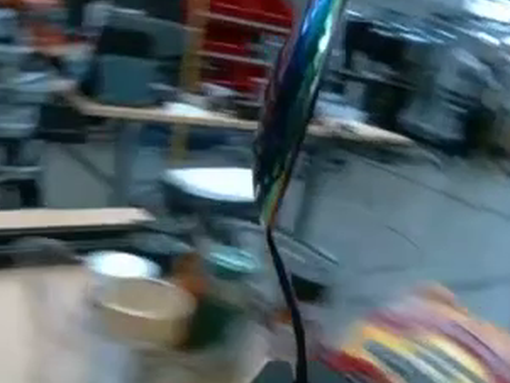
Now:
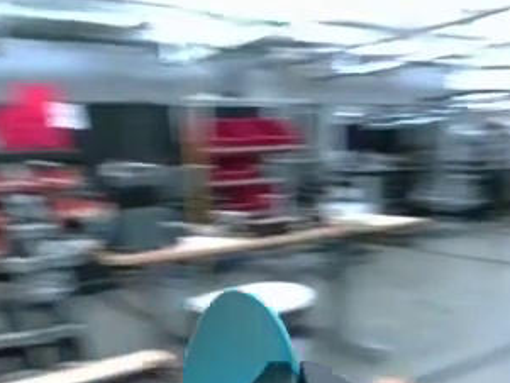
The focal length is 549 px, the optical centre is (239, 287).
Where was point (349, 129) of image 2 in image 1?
[351, 28]
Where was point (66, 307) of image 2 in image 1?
[33, 149]
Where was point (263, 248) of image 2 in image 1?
[247, 132]
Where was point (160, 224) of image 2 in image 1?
[142, 81]
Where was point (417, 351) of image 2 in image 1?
[370, 270]
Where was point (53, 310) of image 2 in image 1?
[19, 149]
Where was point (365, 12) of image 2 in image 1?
out of view
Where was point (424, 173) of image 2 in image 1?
[420, 95]
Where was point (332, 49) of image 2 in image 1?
out of view
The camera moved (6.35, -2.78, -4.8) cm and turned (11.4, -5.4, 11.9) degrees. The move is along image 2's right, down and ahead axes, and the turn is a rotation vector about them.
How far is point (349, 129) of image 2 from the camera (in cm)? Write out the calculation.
Same point in image 1: (351, 28)
Lens distortion: small
Without the rotation = (351, 28) rotated by (-11.4, 5.4, -11.9) degrees = (353, 126)
Shift in x = 353 - 349 = 4 px, too small to triangulate
Depth ≈ 508.5 cm
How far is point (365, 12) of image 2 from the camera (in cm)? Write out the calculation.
Same point in image 1: out of view, so can't triangulate
Depth ≈ 490.6 cm
